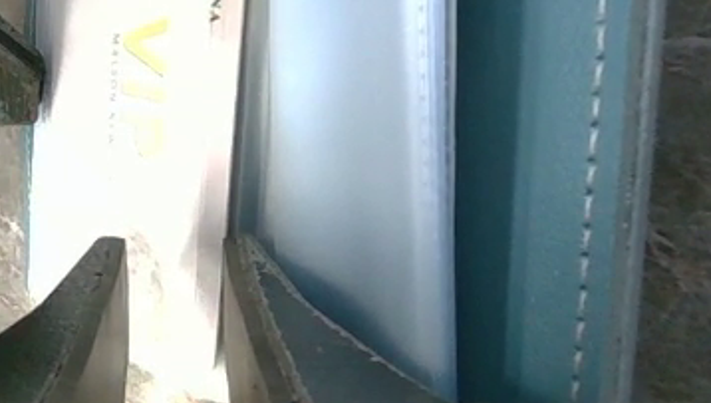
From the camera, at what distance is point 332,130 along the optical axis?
0.120 m

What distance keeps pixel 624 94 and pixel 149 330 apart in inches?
3.91

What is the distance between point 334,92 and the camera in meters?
0.119

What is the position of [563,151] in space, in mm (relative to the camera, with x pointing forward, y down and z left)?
(105, -6, -23)

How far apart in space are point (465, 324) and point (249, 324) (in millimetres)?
30

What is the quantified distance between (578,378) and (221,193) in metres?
0.065

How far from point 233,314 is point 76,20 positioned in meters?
0.076

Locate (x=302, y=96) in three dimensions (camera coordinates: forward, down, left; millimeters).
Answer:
(126, -15, 8)

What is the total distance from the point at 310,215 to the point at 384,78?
0.093 ft

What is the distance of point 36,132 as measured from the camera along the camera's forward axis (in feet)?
0.574

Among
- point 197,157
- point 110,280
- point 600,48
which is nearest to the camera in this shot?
point 600,48

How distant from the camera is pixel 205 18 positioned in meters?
0.143

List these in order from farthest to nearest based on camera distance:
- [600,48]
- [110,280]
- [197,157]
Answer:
[197,157]
[110,280]
[600,48]

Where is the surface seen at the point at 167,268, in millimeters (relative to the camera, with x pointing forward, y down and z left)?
(156, 13, 35)

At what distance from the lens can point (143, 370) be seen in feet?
0.541

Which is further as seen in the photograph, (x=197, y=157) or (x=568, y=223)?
(x=197, y=157)

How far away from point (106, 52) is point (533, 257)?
0.300 ft

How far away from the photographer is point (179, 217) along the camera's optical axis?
0.500 feet

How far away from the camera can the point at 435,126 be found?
10.5cm

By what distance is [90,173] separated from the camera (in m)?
0.166

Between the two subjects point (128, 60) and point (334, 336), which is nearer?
point (334, 336)

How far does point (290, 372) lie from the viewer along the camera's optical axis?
0.088m

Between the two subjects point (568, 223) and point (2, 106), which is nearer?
point (568, 223)
